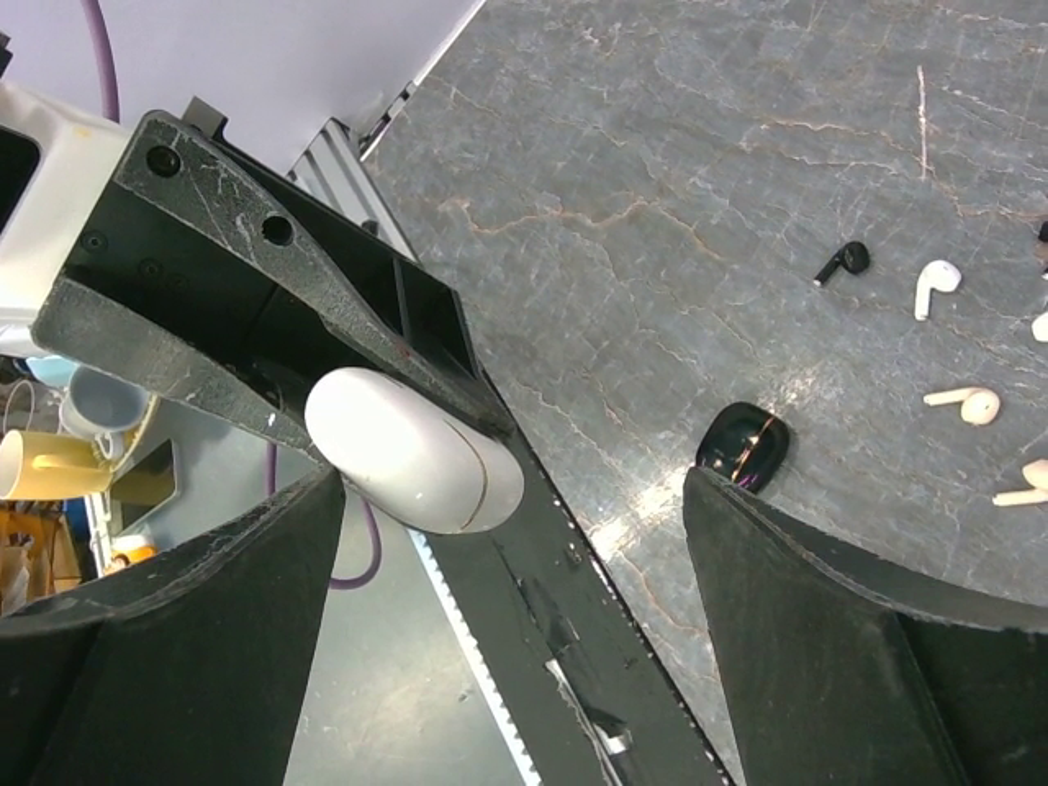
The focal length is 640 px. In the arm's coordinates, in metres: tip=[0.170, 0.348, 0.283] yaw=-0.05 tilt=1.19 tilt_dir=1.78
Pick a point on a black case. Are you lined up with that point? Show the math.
Black case: pixel (742, 446)
Going straight down, the gripper lands at: (521, 484)
Gap right in the picture ~ -0.007 m (as if seen from straight overhead; perspective puts the point's pixel right of the landing spot)
Gap up in the picture ~ 0.043 m
Picture right, in the arm's axes = (cos(yaw), sin(yaw)) = (cos(-0.05), sin(-0.05)) = (0.999, -0.050)
Picture up, in the arm's axes = (-sin(yaw), cos(yaw)) = (0.050, 0.999)
Move = gap right * picture right + gap up * picture up = -0.007 * (0.999, -0.050) + 0.043 * (0.050, 0.999) = (-0.005, 0.043) m
Goal = tip + move = (0.170, 0.348) + (-0.005, 0.043) = (0.165, 0.391) m
Length of the move = sqrt((-0.005)**2 + 0.043**2) = 0.043 m
Lined up (within 0.02 m)? 0.043 >= 0.02, so no
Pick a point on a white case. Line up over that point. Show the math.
White case: pixel (410, 451)
Going straight down, the gripper lands at: (521, 484)
Gap right in the picture ~ -0.014 m
Gap up in the picture ~ 0.007 m
Picture right, in the arm's axes = (cos(yaw), sin(yaw)) = (cos(-0.05), sin(-0.05)) = (0.999, -0.050)
Picture up, in the arm's axes = (-sin(yaw), cos(yaw)) = (0.050, 0.999)
Move = gap right * picture right + gap up * picture up = -0.014 * (0.999, -0.050) + 0.007 * (0.050, 0.999) = (-0.014, 0.008) m
Goal = tip + move = (0.170, 0.348) + (-0.014, 0.008) = (0.156, 0.356) m
Length of the move = sqrt((-0.014)**2 + 0.008**2) = 0.016 m
Lined up before moving (within 0.02 m)? 0.016 < 0.02, so yes
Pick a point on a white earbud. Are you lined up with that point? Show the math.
White earbud: pixel (940, 275)
Going straight down, the gripper lands at: (521, 484)
Gap right in the picture ~ 0.101 m
Gap up in the picture ~ 0.123 m
Picture right, in the arm's axes = (cos(yaw), sin(yaw)) = (cos(-0.05), sin(-0.05)) = (0.999, -0.050)
Picture up, in the arm's axes = (-sin(yaw), cos(yaw)) = (0.050, 0.999)
Move = gap right * picture right + gap up * picture up = 0.101 * (0.999, -0.050) + 0.123 * (0.050, 0.999) = (0.107, 0.118) m
Goal = tip + move = (0.170, 0.348) + (0.107, 0.118) = (0.277, 0.466) m
Length of the move = sqrt(0.107**2 + 0.118**2) = 0.159 m
Lined up (within 0.02 m)? 0.159 >= 0.02, so no
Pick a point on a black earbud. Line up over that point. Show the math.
Black earbud: pixel (844, 261)
Going straight down, the gripper lands at: (521, 484)
Gap right in the picture ~ 0.057 m
Gap up in the picture ~ 0.143 m
Picture right, in the arm's axes = (cos(yaw), sin(yaw)) = (cos(-0.05), sin(-0.05)) = (0.999, -0.050)
Picture up, in the arm's axes = (-sin(yaw), cos(yaw)) = (0.050, 0.999)
Move = gap right * picture right + gap up * picture up = 0.057 * (0.999, -0.050) + 0.143 * (0.050, 0.999) = (0.064, 0.140) m
Goal = tip + move = (0.170, 0.348) + (0.064, 0.140) = (0.234, 0.488) m
Length of the move = sqrt(0.064**2 + 0.140**2) = 0.154 m
Lined up before moving (within 0.02 m)? 0.154 >= 0.02, so no
